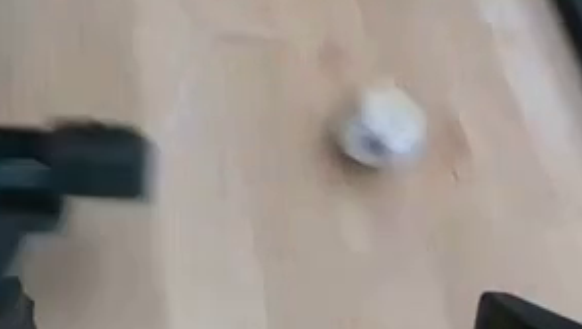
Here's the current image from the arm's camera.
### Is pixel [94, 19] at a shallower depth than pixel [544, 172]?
yes

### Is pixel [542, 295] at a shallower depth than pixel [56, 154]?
no

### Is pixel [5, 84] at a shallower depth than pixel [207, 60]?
yes

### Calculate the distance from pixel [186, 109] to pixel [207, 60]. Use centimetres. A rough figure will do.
approx. 3 centimetres

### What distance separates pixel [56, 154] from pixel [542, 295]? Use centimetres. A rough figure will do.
approx. 27 centimetres

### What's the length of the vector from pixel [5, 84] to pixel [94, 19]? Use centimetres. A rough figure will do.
approx. 6 centimetres

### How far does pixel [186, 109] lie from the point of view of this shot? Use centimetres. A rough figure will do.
approx. 33 centimetres

